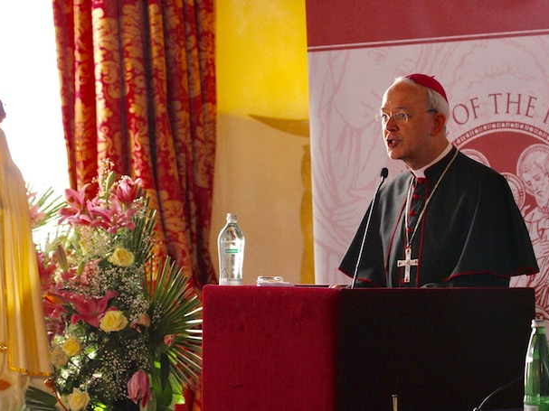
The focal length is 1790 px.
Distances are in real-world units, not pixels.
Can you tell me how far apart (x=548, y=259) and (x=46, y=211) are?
234 centimetres

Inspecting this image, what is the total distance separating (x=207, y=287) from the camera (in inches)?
196

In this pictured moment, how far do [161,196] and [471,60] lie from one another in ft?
6.06

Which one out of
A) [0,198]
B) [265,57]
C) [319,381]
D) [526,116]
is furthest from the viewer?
[265,57]

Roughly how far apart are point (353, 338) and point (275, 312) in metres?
0.36

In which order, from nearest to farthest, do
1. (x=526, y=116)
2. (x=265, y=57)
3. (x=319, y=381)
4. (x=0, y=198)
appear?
(x=319, y=381), (x=0, y=198), (x=526, y=116), (x=265, y=57)

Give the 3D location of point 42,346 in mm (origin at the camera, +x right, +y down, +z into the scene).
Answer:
(-738, 448, 5679)

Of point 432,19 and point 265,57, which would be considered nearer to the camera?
point 432,19

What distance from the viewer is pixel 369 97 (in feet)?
27.8

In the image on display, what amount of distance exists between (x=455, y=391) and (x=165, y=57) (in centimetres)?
495

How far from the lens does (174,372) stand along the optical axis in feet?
21.6

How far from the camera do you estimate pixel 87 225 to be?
6421 millimetres

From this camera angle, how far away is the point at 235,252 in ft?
29.6

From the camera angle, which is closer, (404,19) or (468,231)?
(468,231)

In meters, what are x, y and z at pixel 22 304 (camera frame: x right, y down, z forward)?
(-0.80, 0.31, 5.65)

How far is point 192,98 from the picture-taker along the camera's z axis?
31.4 feet

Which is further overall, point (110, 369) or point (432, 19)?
point (432, 19)

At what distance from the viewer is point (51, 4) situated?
30.3 feet

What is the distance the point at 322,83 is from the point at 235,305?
12.5 feet

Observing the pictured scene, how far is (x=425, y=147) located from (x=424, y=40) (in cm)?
193

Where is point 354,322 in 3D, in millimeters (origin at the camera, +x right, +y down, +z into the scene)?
(196, 290, 4416)

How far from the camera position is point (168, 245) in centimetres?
918

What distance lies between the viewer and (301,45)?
32.2ft
